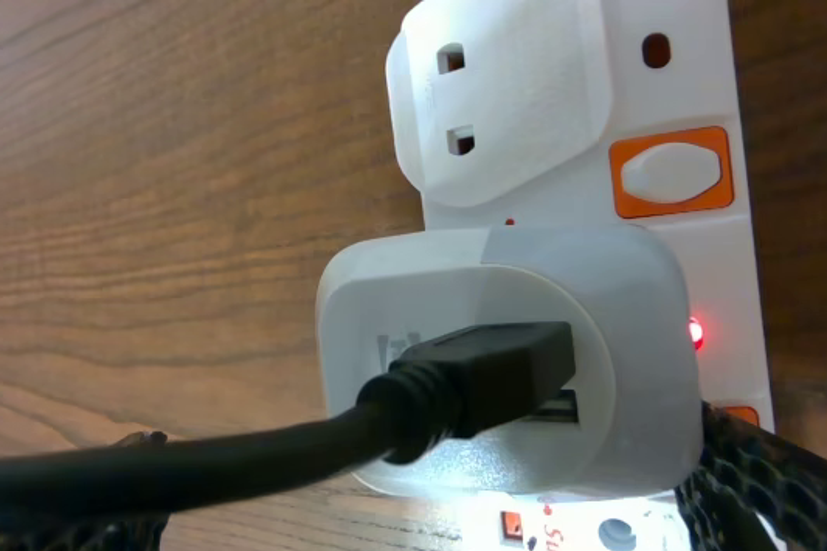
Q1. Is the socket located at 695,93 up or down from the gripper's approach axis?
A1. up

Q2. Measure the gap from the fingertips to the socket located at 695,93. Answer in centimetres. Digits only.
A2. 8.9

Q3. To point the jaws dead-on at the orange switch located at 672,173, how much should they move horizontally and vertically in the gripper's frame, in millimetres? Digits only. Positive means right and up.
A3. (52, 50)

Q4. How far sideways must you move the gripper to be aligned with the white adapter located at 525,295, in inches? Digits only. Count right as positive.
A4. 0.8

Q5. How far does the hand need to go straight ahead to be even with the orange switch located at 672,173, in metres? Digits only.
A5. 0.023

